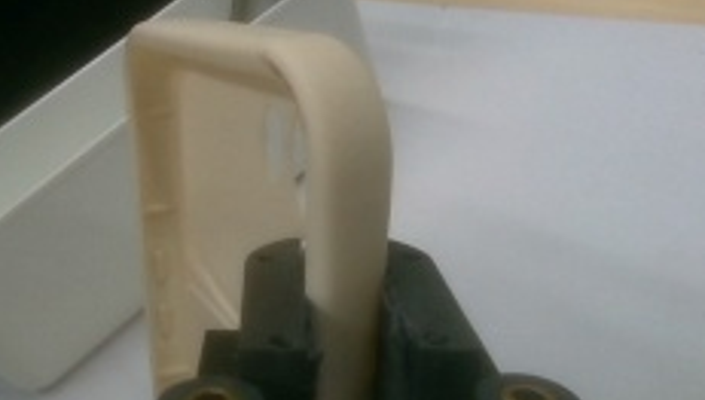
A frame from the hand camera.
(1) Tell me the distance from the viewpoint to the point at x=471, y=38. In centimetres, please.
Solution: 43.0cm
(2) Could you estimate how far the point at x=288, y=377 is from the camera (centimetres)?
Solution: 6.3cm
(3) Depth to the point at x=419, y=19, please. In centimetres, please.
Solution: 47.0cm
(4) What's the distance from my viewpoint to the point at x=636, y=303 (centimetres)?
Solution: 25.4cm
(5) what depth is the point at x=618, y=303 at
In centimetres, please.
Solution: 25.6cm
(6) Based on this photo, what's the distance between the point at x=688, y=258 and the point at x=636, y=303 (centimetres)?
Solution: 2.8cm
